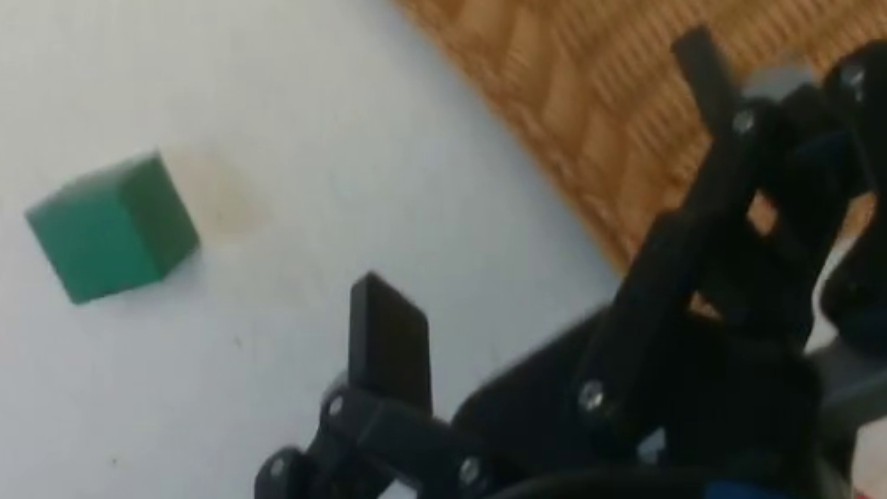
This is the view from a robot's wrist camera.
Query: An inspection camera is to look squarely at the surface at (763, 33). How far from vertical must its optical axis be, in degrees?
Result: 4
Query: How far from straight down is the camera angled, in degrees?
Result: 24
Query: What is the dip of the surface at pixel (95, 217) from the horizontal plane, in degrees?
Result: 0
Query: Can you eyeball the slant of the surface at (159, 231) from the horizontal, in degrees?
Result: 89
